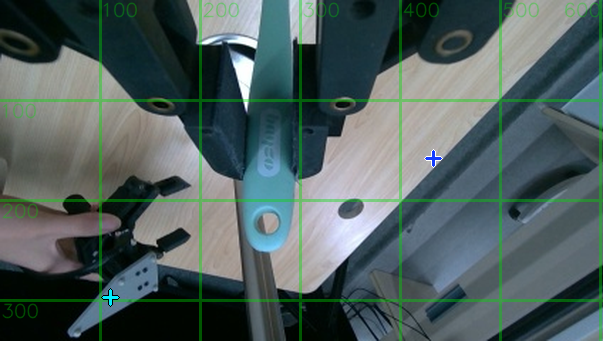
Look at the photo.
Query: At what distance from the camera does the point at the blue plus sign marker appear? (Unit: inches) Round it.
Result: 21 inches
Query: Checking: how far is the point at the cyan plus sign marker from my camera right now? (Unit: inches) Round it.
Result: 12 inches
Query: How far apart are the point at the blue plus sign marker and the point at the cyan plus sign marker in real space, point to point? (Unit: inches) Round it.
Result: 20 inches
